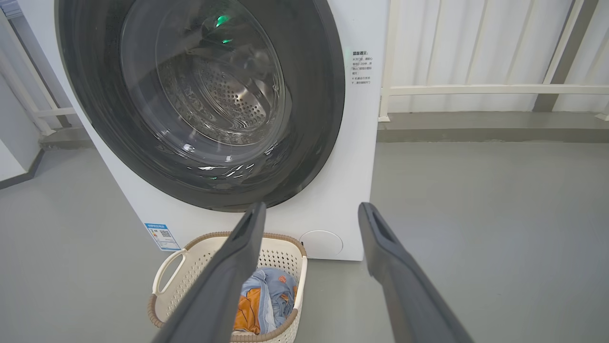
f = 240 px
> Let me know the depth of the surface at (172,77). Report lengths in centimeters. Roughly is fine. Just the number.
42
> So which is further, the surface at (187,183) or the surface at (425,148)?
surface at (425,148)
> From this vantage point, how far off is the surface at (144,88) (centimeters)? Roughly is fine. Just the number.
42
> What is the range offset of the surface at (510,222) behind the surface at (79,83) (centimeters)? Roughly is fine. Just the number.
29
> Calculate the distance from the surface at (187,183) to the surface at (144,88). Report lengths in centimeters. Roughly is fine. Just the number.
19
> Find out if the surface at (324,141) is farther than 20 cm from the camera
Yes.
